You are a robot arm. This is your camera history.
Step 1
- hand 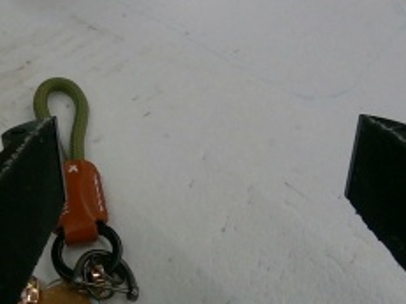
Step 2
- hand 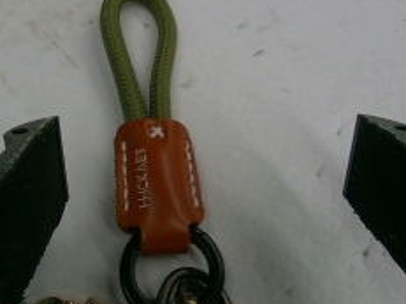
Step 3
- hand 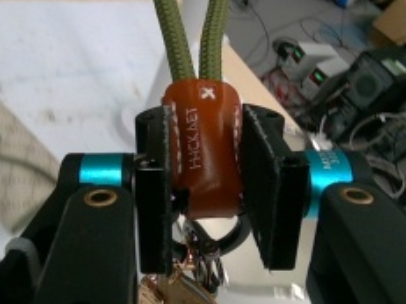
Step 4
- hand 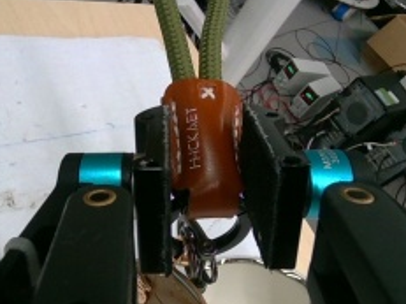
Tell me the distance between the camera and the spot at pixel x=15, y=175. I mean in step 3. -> 10.5 inches
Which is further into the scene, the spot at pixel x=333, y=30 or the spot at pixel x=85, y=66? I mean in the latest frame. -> The spot at pixel x=333, y=30
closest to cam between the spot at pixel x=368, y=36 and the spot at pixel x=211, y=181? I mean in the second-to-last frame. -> The spot at pixel x=211, y=181
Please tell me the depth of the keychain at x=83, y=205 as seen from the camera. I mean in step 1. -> 6.0 inches
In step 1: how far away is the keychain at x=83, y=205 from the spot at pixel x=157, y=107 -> 3.2 inches
